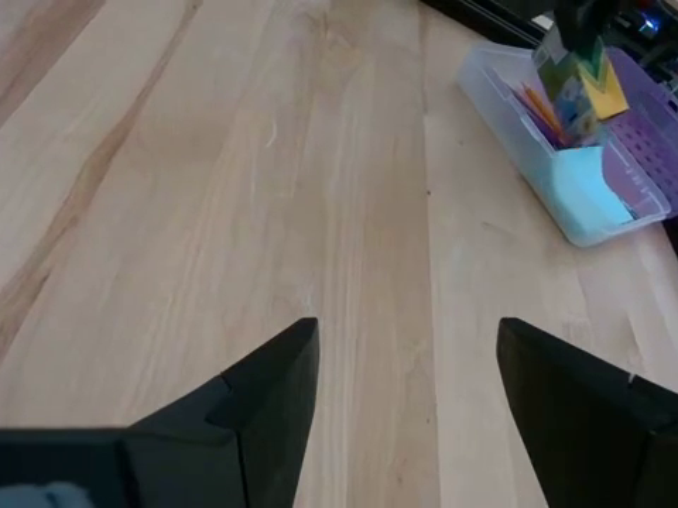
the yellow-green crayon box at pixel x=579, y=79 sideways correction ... Right 0.181 m.
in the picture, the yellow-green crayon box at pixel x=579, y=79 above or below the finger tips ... Above.
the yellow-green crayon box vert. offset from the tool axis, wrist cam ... Up 0.061 m.
